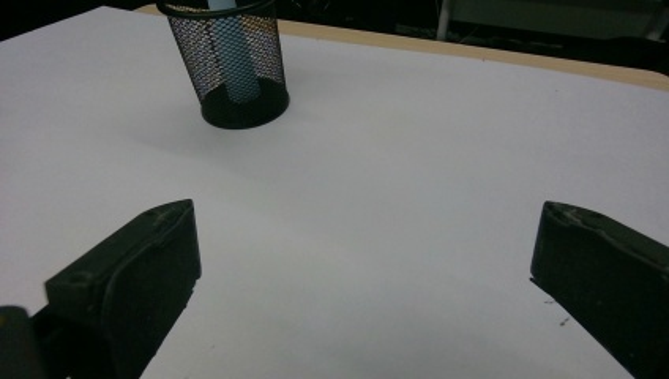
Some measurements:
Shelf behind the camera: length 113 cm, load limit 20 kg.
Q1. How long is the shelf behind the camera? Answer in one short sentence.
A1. The shelf behind the camera is 113 cm long.

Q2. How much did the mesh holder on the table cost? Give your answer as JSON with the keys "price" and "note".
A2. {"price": null, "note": "The price can't be told from the photo."}

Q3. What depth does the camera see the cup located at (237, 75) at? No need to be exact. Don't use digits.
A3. Two hundred sixty-six millimetres

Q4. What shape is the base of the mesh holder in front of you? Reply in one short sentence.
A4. The base of the mesh holder is round.

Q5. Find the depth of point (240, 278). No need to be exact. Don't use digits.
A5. One hundred ninety-six millimetres

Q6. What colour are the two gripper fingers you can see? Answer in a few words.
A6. Black or very dark

